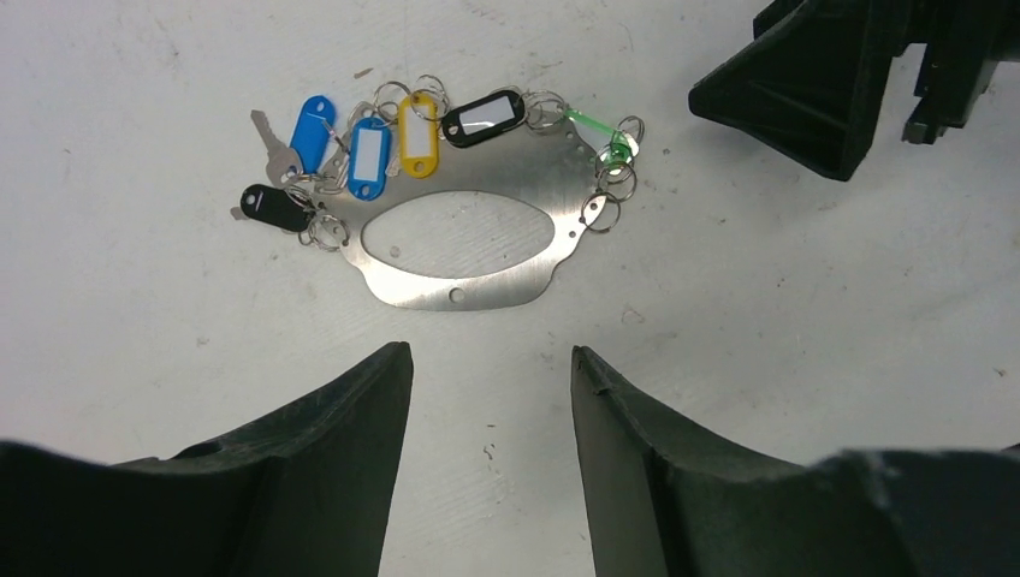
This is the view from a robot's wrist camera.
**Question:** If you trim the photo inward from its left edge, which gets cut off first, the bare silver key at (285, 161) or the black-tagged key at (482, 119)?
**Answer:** the bare silver key

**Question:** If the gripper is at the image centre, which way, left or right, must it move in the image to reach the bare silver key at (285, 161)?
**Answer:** left

